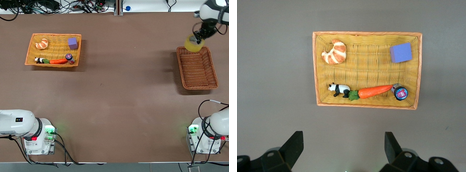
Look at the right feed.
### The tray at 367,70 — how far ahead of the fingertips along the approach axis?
About 42.2 cm along the axis.

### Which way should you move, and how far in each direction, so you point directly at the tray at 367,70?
About 7.2 cm right and 9.8 cm up.

